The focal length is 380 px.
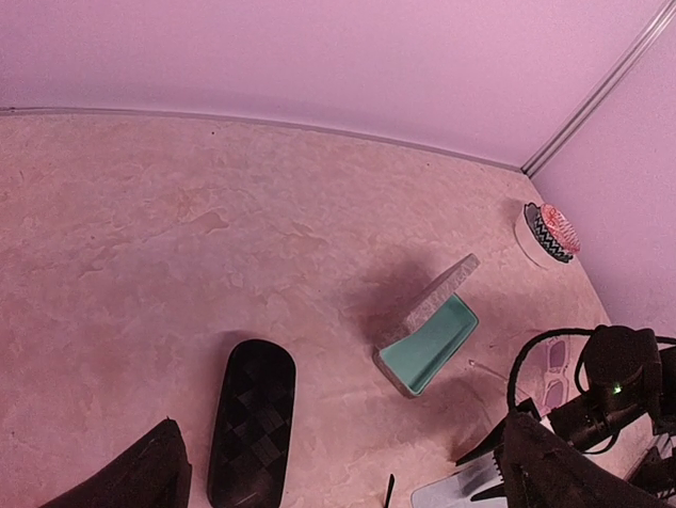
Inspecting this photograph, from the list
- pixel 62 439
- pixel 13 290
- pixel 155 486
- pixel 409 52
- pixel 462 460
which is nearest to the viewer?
pixel 155 486

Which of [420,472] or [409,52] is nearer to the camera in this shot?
[420,472]

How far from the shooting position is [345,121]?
0.640 metres

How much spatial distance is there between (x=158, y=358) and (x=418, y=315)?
24.2cm

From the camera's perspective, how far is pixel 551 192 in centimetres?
87.8

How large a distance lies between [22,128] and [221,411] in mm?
449

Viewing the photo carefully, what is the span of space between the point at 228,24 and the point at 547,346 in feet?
2.198

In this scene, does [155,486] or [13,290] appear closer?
[155,486]

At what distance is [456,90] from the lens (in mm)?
638

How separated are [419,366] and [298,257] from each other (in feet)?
0.612

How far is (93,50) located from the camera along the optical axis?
382 mm

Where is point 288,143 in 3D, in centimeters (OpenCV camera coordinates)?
(-7.4, -16.5, 54.6)

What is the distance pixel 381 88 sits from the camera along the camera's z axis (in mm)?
597

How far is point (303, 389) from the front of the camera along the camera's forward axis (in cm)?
34.5

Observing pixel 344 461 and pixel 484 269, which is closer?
pixel 344 461

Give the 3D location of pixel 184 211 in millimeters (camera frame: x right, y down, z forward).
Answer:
(-174, -48, 404)

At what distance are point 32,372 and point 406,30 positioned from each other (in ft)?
2.109

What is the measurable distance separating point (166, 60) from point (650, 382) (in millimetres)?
659

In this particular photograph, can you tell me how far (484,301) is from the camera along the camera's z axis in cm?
52.1

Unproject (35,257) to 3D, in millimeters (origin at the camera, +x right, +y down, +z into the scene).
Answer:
(-306, 3, 296)

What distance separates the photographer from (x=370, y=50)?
52.7 centimetres

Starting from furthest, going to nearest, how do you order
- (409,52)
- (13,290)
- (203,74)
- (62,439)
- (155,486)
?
(409,52)
(203,74)
(13,290)
(62,439)
(155,486)

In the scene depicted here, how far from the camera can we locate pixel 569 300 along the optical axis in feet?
2.070
